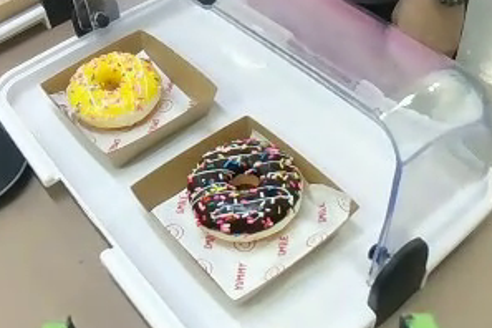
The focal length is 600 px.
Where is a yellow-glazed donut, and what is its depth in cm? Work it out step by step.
Location: (116, 88)
Endpoints: (67, 90), (161, 90)
Size in pixels = 161 - 67 = 94 px
Real size: about 9.7 cm
Depth = focal length * real size / size in pixels = 600 * 9.7 / 94 = 61.9 cm
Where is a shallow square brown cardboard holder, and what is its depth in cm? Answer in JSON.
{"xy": [174, 67], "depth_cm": 61.4}
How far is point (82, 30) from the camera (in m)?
0.655
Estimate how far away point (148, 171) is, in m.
0.550
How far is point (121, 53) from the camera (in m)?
0.647
